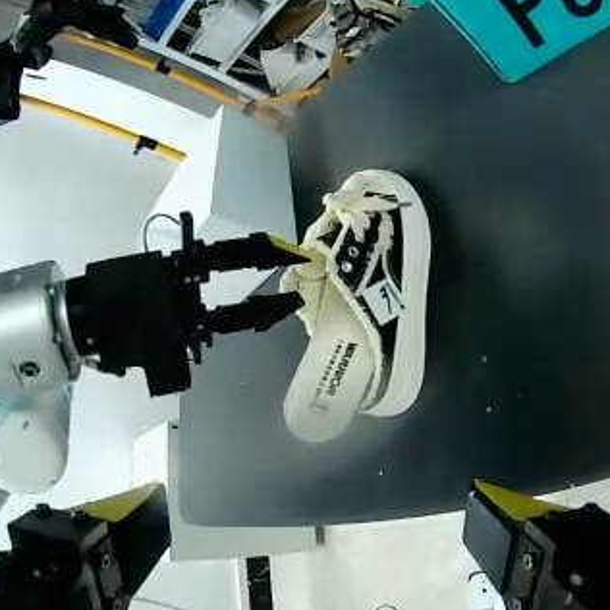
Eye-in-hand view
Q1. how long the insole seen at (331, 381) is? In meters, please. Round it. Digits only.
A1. 0.11

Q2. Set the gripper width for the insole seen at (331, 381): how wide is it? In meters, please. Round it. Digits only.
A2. 0.06

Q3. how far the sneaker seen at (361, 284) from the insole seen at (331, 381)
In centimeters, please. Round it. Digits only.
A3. 8

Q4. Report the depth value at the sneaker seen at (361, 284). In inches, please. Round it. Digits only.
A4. 13

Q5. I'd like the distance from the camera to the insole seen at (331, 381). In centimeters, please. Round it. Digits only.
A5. 34

